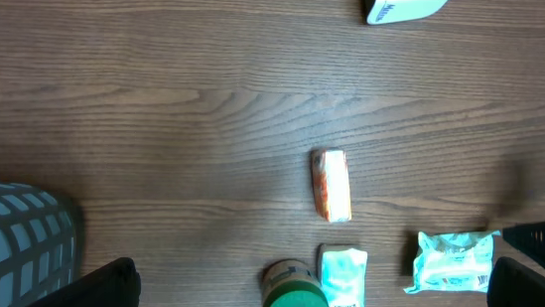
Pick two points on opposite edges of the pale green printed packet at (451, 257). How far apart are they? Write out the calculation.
Actual size: about 6.6 cm
Edges: (451, 233), (452, 290)
Apparent size = sqrt((452 - 451)^2 + (290 - 233)^2) = 57 px
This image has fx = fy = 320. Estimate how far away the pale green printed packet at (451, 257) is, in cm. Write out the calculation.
Depth = focal length * actual size / apparent size = 320 * 6.6 / 57 = 37.1 cm
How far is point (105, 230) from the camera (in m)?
0.35
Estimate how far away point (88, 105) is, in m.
0.34
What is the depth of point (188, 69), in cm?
35.6
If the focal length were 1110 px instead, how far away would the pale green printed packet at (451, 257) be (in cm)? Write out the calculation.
Depth = focal length * actual size / apparent size = 1110 * 6.6 / 57 = 128.5 cm
